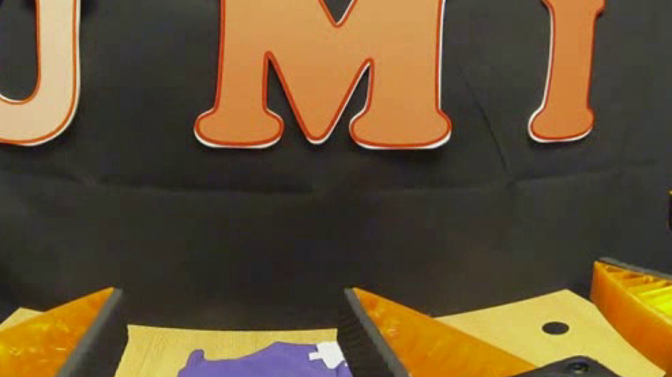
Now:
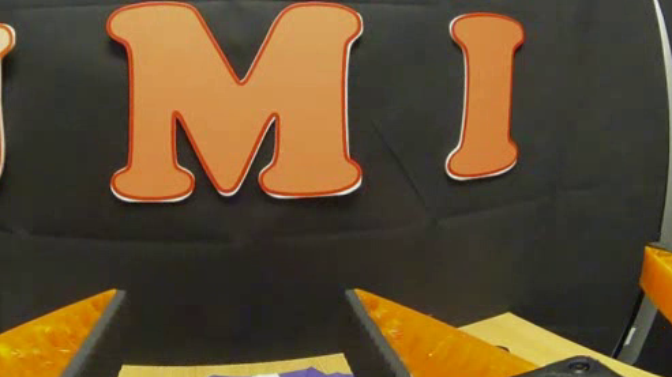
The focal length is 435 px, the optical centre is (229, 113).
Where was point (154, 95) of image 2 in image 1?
[246, 34]
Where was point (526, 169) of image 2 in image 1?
[600, 138]
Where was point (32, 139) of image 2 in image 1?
[109, 79]
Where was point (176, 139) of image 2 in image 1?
[267, 81]
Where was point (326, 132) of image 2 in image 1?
[419, 82]
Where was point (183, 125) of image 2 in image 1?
[275, 67]
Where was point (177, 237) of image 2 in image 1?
[259, 187]
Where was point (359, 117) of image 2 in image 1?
[451, 69]
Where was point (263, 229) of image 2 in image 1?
[348, 182]
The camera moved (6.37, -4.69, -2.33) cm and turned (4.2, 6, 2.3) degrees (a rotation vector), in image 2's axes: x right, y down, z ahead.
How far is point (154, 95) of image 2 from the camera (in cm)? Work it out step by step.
Same point in image 1: (246, 34)
Lens distortion: too large to triangulate
Depth by eye ≈ 60.9 cm
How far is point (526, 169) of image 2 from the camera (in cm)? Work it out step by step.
Same point in image 1: (600, 138)
Lens distortion: too large to triangulate
Depth by eye ≈ 64.1 cm
